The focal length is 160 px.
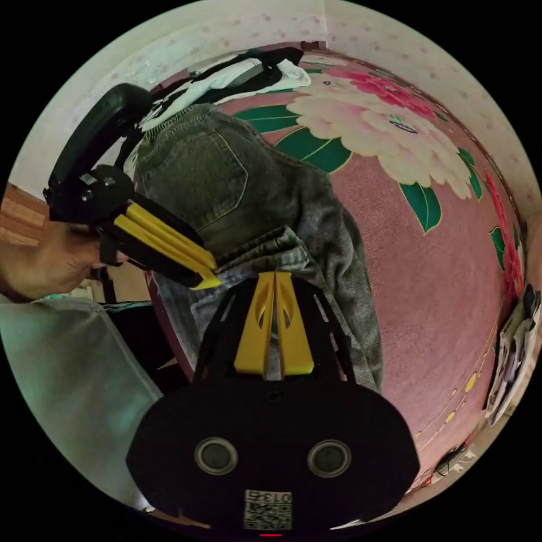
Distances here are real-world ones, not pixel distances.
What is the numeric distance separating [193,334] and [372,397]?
0.727 feet

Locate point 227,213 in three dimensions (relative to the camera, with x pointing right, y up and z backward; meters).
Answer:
(-0.060, 0.083, -0.199)

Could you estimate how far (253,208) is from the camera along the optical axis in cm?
19.1

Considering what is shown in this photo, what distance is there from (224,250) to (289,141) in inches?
9.43

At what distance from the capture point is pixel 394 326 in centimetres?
17.5

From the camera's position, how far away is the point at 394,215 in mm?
195

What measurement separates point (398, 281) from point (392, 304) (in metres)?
0.034

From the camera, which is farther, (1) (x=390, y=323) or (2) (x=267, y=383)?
(1) (x=390, y=323)

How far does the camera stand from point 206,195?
0.204 meters

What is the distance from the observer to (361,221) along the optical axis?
7.84 inches

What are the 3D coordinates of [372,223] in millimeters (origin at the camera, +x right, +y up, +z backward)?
(146, 75, -197)

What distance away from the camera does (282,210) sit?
0.597ft

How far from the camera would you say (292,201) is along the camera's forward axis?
0.582 feet

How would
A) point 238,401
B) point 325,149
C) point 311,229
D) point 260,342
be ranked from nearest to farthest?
point 238,401
point 260,342
point 311,229
point 325,149

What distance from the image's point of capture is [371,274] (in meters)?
0.189

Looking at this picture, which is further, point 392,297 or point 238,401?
point 392,297

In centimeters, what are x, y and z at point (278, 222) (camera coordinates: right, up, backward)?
(0.7, 6.3, -18.3)

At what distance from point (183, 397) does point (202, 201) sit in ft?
0.768

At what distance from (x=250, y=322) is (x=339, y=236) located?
13.7 centimetres

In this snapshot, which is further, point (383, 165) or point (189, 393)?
point (383, 165)

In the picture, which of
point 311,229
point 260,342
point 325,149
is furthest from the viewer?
point 325,149

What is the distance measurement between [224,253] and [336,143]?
0.288 metres

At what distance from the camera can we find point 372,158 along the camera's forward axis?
0.699 feet
